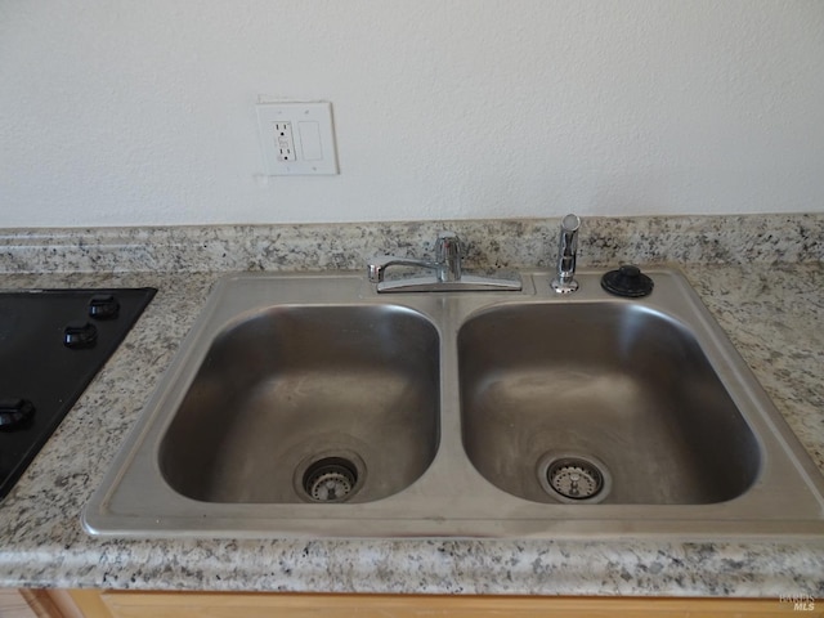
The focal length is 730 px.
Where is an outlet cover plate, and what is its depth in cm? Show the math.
Location: (303, 138)
Endpoints: (258, 103), (336, 171)
Span in pixels = √((336 - 258)² + (171 - 103)²) = 103 px
True span ≈ 14.9 cm
Depth = focal length · true span / span in pixels = 730 · 14.9 / 103 = 105.6 cm
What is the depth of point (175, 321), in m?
1.054
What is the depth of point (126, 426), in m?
0.885
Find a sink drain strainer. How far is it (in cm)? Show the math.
Location: (574, 478)
Endpoints: (538, 471), (609, 484)
Span in pixels = √((609 - 538)² + (484 - 471)²) = 72 px
True span ≈ 10.0 cm
Depth = focal length · true span / span in pixels = 730 · 10.0 / 72 = 101.4 cm
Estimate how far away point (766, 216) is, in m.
1.074
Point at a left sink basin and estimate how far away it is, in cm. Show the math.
Location: (308, 407)
Endpoints: (159, 453), (437, 371)
Span in pixels = √((437 - 159)² + (453 - 371)²) = 290 px
True span ≈ 42.8 cm
Depth = focal length · true span / span in pixels = 730 · 42.8 / 290 = 107.7 cm
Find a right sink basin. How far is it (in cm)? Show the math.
Location: (600, 407)
Endpoints: (461, 366), (760, 453)
Span in pixels = √((760 - 461)² + (453 - 366)²) = 311 px
True span ≈ 45.1 cm
Depth = focal length · true span / span in pixels = 730 · 45.1 / 311 = 105.9 cm
